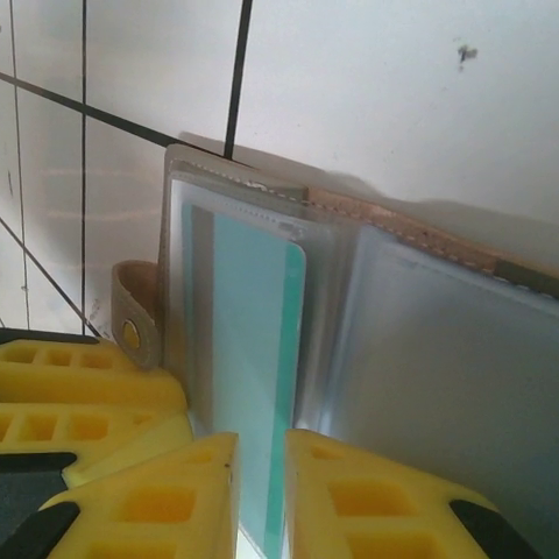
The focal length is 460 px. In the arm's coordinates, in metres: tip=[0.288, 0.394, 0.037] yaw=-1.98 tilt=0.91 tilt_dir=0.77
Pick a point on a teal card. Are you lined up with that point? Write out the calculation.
Teal card: pixel (247, 338)
Going straight down, the gripper lands at: (321, 427)
Error right in the image ≈ -0.021 m
Error up in the image ≈ 0.017 m
Image right, in the arm's axes = (cos(yaw), sin(yaw)) = (cos(-1.98), sin(-1.98)) = (-0.398, -0.917)
Image up, in the arm's axes = (-sin(yaw), cos(yaw)) = (0.917, -0.398)
Move = error right × image right + error up × image up = -0.021 × (-0.398, -0.917) + 0.017 × (0.917, -0.398) = (0.024, 0.012) m
New position = tip + move = (0.288, 0.394) + (0.024, 0.012) = (0.312, 0.406) m
Distance to move = √(0.024² + 0.012²) = 0.027 m
Lined up (within 0.02 m)? 0.027 ≥ 0.02, so no
